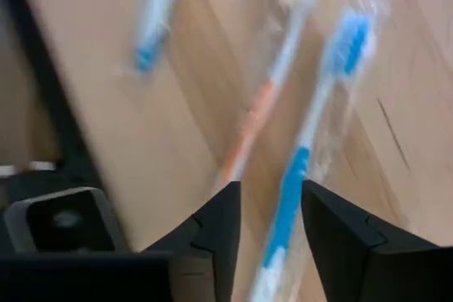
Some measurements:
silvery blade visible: no
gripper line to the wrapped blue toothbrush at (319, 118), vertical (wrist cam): 0.024 m up
